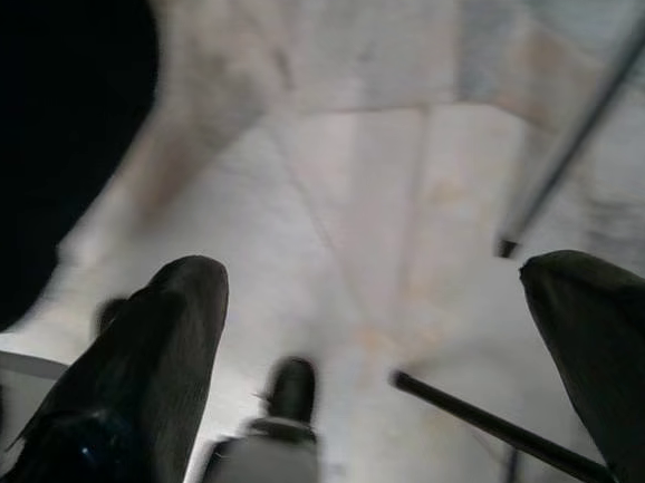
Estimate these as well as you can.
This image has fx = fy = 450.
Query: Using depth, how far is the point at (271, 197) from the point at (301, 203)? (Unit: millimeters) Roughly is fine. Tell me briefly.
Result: Straight line: 43 mm.
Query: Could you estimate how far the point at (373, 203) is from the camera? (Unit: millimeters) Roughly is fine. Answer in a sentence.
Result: The point at (373, 203) sits about 635 mm away.
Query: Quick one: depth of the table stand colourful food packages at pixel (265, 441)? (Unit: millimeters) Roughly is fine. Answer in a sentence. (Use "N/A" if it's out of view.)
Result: N/A
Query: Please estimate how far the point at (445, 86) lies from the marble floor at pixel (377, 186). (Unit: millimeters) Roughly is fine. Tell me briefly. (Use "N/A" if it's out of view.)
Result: Estimated: 175 mm.
